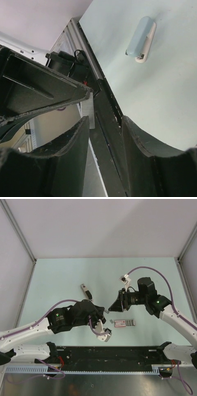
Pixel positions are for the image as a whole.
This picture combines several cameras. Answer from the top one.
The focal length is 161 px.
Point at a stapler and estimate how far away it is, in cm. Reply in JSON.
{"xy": [141, 39], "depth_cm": 38.0}
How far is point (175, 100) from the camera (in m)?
0.343
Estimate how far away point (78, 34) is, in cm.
65.1
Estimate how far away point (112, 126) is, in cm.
44.8
